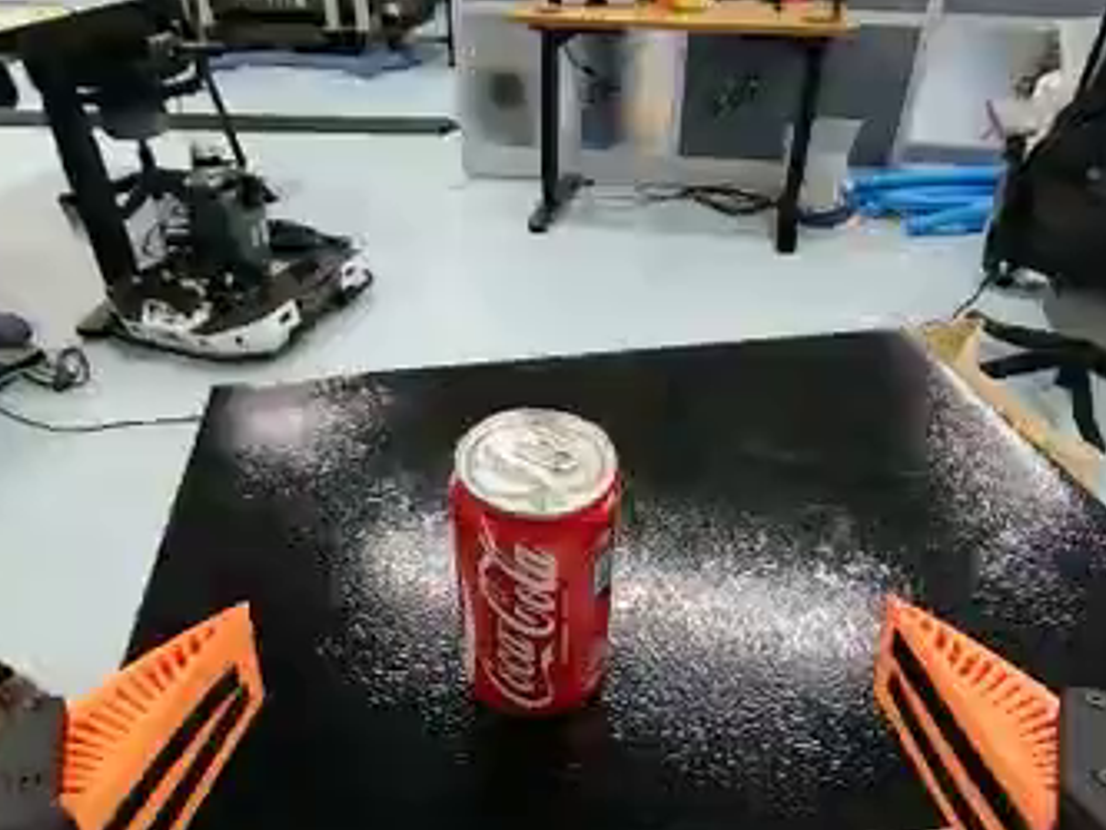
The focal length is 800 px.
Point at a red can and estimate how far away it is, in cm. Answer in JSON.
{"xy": [536, 572], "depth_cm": 25.6}
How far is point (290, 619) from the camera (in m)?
0.345
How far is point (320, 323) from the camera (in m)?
2.294
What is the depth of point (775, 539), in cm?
38.6
